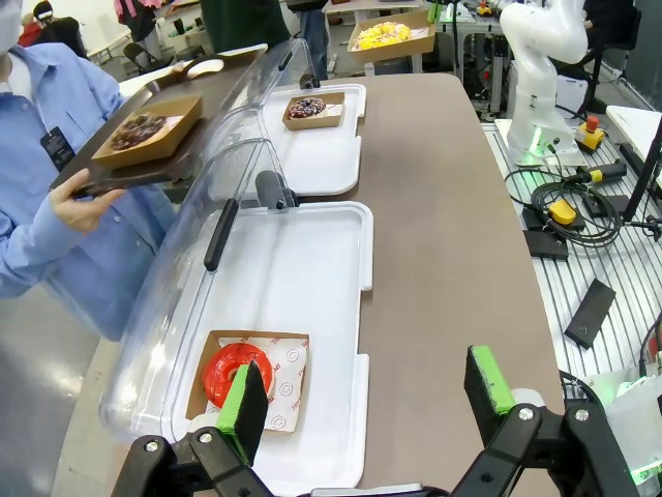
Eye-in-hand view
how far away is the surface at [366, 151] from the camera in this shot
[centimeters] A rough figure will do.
80 centimeters.
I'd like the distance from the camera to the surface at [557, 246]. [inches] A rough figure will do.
30 inches.
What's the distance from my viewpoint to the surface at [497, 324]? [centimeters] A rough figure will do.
49 centimeters.
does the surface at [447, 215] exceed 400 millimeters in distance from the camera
Yes.
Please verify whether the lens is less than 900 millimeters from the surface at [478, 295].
Yes.
